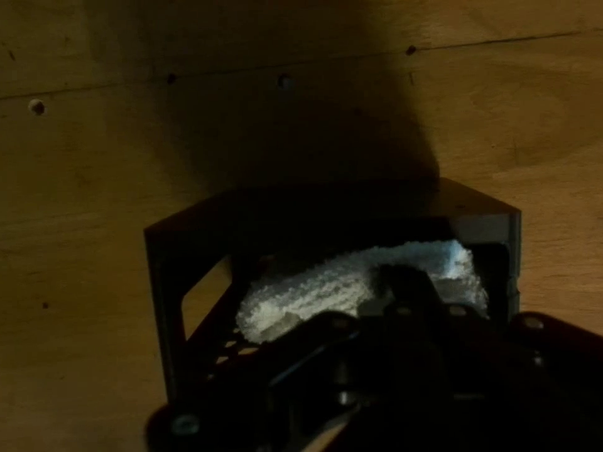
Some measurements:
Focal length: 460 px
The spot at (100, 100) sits 0.293 meters from the camera.
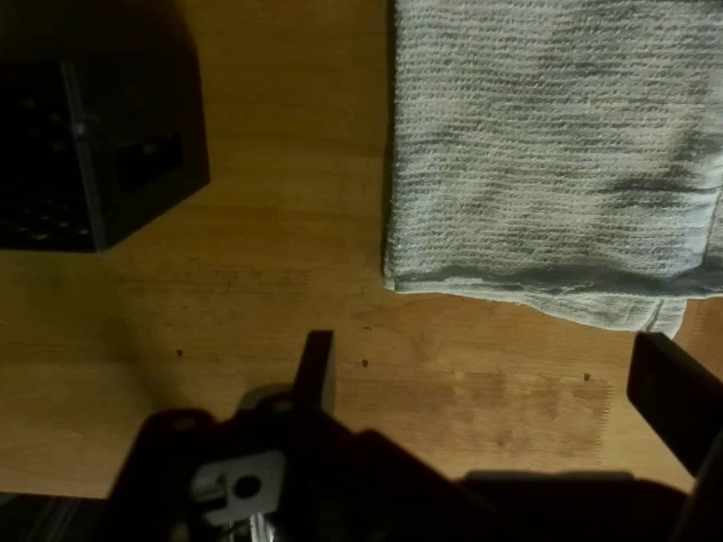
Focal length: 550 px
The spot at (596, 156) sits 0.324 meters from the camera.
